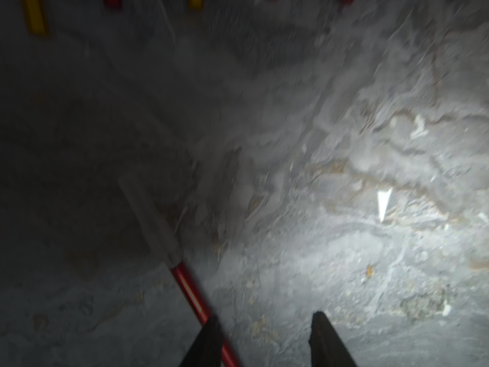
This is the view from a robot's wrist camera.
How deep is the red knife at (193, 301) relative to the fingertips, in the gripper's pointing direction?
Roughly 36 millimeters.
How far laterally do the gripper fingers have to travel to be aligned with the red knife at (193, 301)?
39 millimeters to the left, roughly.
